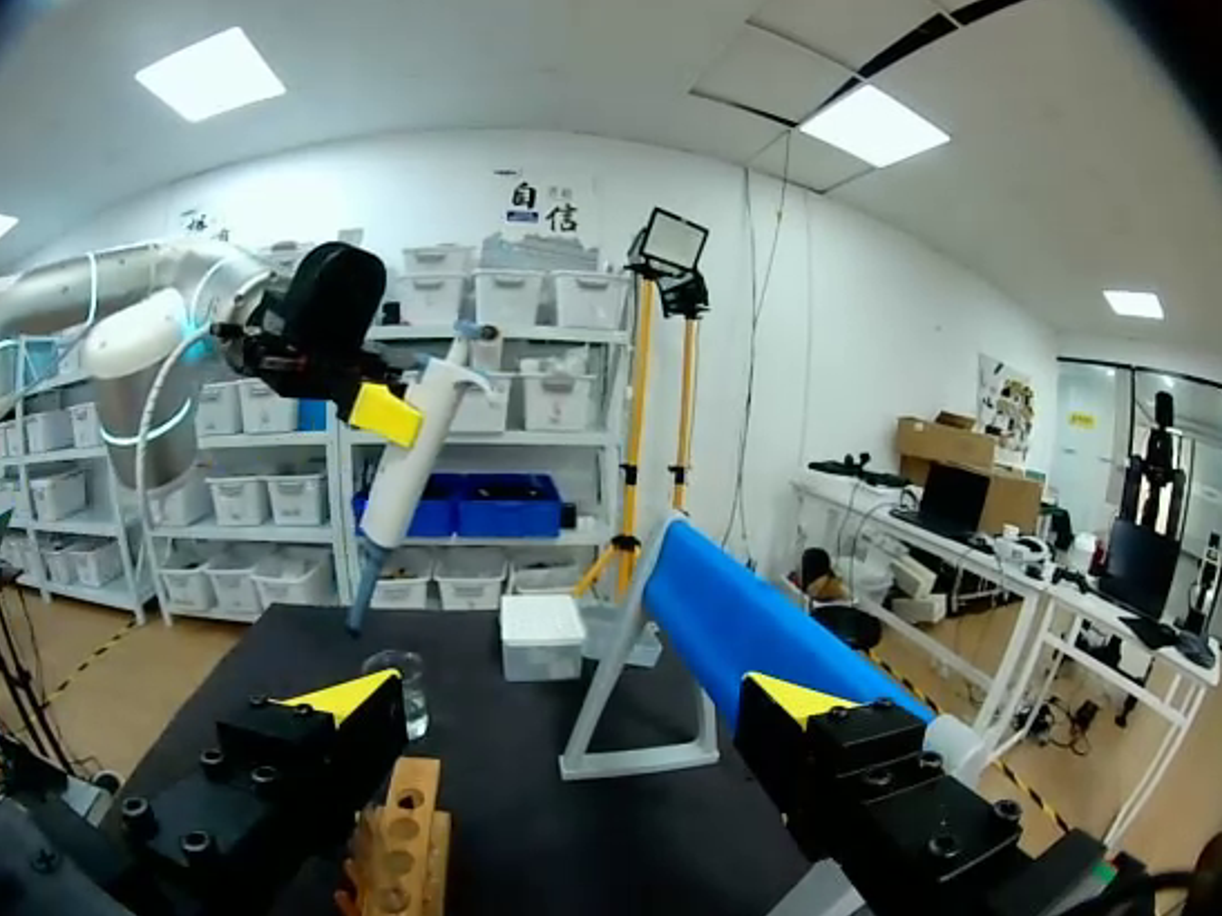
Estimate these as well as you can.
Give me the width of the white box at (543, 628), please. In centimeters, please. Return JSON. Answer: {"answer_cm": 10.0}
